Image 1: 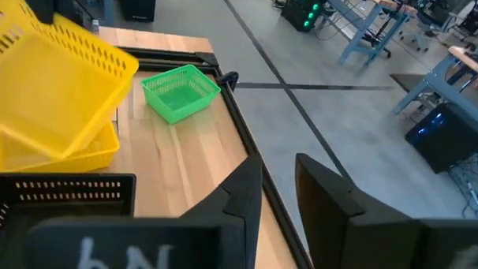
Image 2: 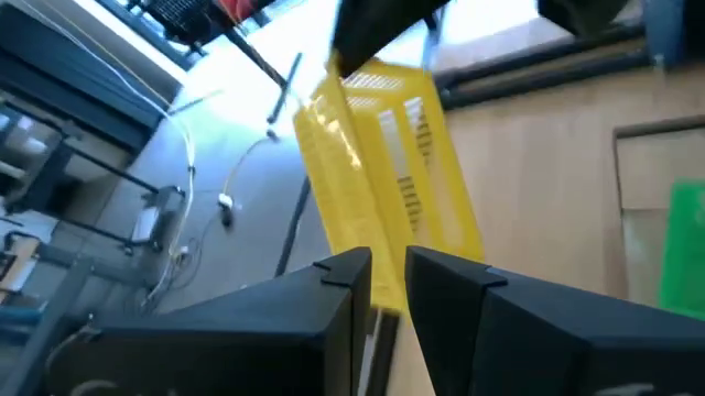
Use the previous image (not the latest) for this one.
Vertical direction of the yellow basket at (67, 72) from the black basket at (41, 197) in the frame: up
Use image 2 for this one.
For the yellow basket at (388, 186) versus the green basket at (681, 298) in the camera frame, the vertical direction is up.
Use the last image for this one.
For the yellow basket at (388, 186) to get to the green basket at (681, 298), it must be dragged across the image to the right.
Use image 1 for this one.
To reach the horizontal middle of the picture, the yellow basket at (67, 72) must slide right.
